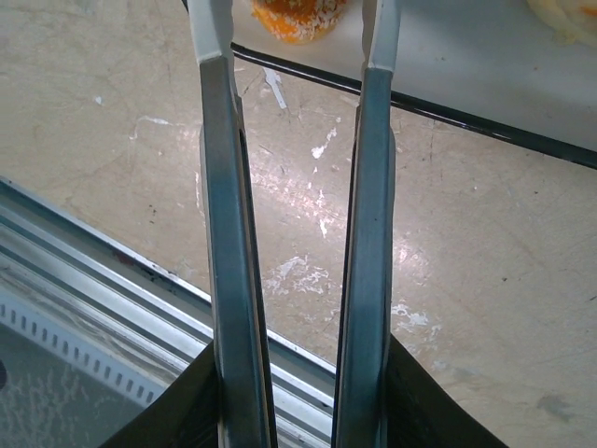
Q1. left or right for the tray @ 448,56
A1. Right!

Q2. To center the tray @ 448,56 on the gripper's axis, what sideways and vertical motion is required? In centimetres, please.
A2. It's 6.4 centimetres right and 6.4 centimetres up.

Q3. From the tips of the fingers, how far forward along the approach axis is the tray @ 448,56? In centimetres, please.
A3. 10.8 centimetres more.

